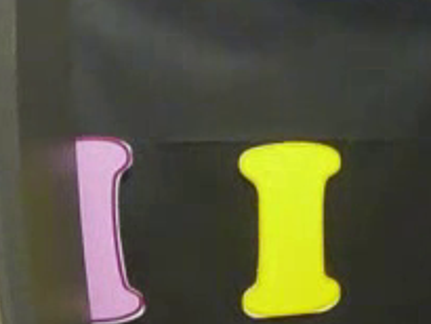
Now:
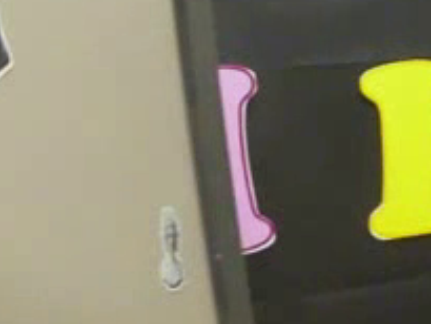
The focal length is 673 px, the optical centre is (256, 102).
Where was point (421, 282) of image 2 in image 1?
out of view
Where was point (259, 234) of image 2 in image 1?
[124, 306]
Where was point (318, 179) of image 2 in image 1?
[191, 255]
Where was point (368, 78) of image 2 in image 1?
[248, 158]
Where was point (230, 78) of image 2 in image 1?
[101, 151]
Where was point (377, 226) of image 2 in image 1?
[250, 304]
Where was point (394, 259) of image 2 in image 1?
out of view
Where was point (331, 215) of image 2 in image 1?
[203, 291]
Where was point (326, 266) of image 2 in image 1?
out of view
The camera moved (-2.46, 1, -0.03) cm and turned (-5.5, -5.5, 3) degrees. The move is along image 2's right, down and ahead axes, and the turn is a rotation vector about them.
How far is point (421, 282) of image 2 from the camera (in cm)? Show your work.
In image 1: out of view, so can't triangulate
Depth ≈ 29.7 cm
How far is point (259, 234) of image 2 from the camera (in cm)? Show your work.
In image 1: (124, 306)
Lens distortion: too large to triangulate
Depth ≈ 28.9 cm
